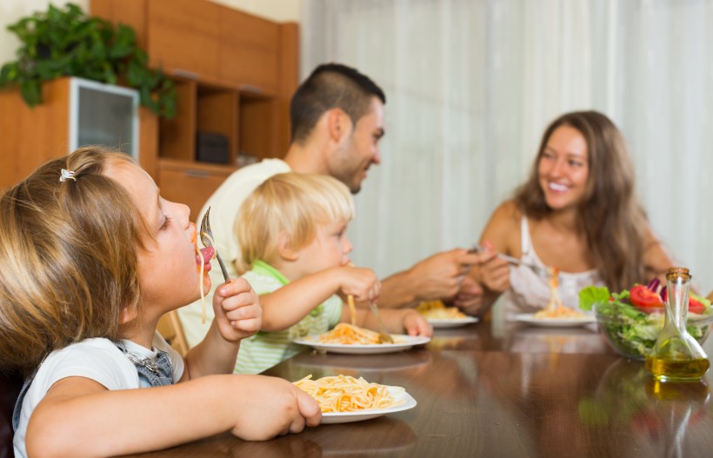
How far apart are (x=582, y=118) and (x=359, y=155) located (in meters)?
0.87

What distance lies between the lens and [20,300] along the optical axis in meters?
0.94

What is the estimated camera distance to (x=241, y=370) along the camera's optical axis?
1.69m

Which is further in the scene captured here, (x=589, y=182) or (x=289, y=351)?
(x=589, y=182)

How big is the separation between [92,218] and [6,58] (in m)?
4.12

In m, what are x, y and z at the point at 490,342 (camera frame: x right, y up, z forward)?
(0.31, -0.26, 1.83)

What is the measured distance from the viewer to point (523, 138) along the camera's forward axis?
525 cm

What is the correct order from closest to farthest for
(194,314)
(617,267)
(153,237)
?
1. (153,237)
2. (194,314)
3. (617,267)

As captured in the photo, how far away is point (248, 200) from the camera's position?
6.54 ft

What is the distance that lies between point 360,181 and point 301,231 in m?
1.19

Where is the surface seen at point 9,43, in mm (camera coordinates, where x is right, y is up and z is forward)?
(-1984, 1058, 4605)

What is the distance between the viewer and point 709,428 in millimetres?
948

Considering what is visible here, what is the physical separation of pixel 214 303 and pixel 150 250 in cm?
21

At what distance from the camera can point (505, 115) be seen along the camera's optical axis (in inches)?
209

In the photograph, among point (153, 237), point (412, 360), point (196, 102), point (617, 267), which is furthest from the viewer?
point (196, 102)

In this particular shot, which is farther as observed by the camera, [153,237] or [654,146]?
[654,146]

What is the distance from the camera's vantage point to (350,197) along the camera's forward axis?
6.68ft

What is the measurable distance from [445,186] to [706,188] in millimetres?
1642

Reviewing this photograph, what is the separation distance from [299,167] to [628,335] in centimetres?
155

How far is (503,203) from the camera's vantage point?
3268mm

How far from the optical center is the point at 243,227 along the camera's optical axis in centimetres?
198

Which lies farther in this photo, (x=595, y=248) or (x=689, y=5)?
(x=689, y=5)

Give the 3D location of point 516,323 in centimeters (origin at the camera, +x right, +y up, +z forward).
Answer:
(47, -28, 234)
